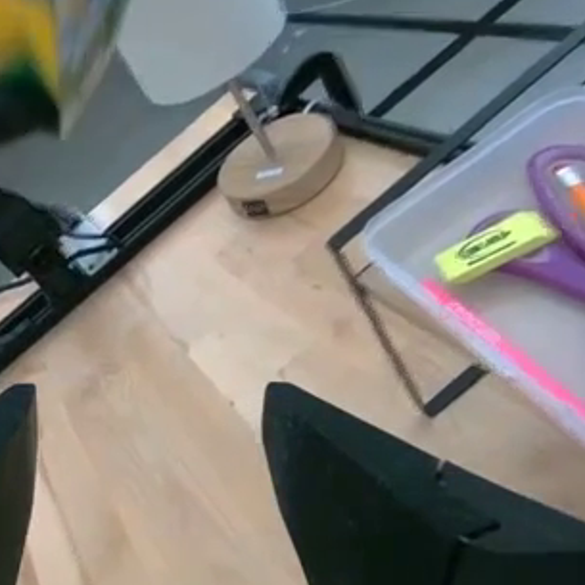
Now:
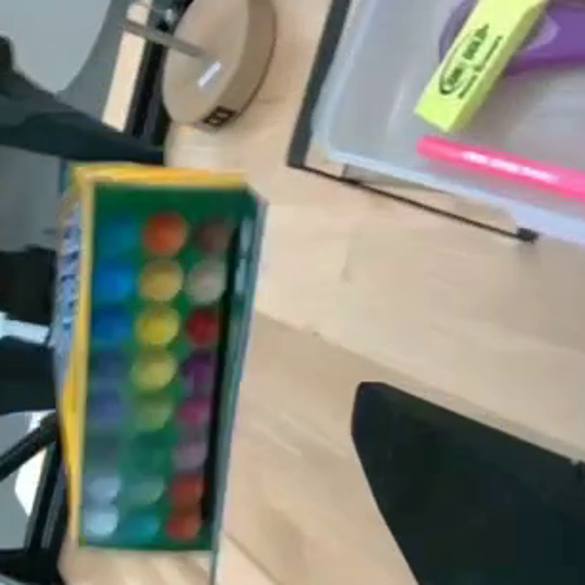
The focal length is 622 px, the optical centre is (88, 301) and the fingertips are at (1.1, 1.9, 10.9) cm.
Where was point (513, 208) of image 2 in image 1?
[471, 343]
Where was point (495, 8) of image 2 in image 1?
[521, 224]
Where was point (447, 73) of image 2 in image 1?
[469, 246]
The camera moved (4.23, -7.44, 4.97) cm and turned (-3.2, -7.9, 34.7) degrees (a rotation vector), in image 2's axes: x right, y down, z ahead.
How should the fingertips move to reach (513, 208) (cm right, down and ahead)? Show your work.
In image 1: (471, 343)
Lens distortion: small
Without the rotation = (471, 343) rotated by (3.2, 7.9, -34.7) degrees = (538, 36)
Parallax in y = 36 - 208 = -172 px
Pixels from centre = 36 - 301 = -265 px
Depth = (focal length * move down - pixels from centre * move ahead) / parallax = (622 * (-7.44) - (-265) * 4.97) / (-172) = (-4627.68 - (-1317.05)) / (-172) = -3310.63 / (-172) = 19.2 cm
Right of the camera ≈ 13.3 cm
Down from the camera ≈ -2.9 cm
Offset = (right, down, depth) - fingertips = (13.3, -2.9, 19.2) - (1.1, 1.9, 10.9) = (12.2, -4.8, 8.3) cm
Would closing now pinch that exact spot? no
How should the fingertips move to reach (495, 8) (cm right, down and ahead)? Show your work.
In image 1: (521, 224)
Lens distortion: small
Without the rotation = (521, 224) rotated by (3.2, 7.9, -34.7) degrees = (515, -111)
Parallax in y = -111 - 8 = -119 px
Pixels from centre = -111 - 301 = -412 px
Depth = (focal length * move down - pixels from centre * move ahead) / parallax = (622 * (-7.44) - (-412) * 4.97) / (-119) = (-4627.68 - (-2047.64)) / (-119) = -2580.04 / (-119) = 21.7 cm
Right of the camera ≈ 14.4 cm
Down from the camera ≈ -10.4 cm
Offset = (right, down, depth) - fingertips = (14.4, -10.4, 21.7) - (1.1, 1.9, 10.9) = (13.3, -12.3, 10.8) cm
Would closing now pinch that exact spot? no
